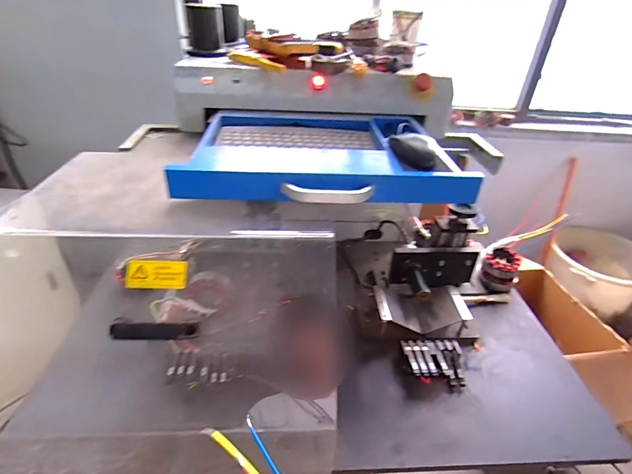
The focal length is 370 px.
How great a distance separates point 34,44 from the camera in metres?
1.51

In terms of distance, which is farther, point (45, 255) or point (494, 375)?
point (45, 255)

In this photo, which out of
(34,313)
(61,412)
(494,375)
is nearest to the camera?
(61,412)

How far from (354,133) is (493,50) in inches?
51.57

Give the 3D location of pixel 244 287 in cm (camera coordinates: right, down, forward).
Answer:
(-15.0, 10.6, 77.5)

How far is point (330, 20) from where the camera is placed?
1.20 meters

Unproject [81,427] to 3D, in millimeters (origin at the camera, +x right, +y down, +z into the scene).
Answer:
(-396, 321, 622)

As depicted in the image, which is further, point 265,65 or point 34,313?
point 34,313

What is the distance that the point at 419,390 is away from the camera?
2.226 feet

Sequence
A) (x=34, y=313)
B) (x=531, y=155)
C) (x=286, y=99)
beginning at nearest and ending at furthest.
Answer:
1. (x=286, y=99)
2. (x=34, y=313)
3. (x=531, y=155)

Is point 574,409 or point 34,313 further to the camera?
point 34,313

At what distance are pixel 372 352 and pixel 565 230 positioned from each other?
1564 millimetres

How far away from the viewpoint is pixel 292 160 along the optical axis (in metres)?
0.63

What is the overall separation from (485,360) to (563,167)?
50.15 inches

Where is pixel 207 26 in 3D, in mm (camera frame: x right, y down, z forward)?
(-252, -488, 852)

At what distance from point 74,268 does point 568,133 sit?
2.14 meters

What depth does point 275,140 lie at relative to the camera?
69.1 centimetres

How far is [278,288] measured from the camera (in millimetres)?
806

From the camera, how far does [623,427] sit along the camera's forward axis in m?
1.34

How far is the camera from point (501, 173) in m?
1.64

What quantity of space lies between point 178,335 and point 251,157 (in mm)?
307

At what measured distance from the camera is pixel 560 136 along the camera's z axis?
1.55 metres

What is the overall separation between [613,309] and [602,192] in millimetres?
536
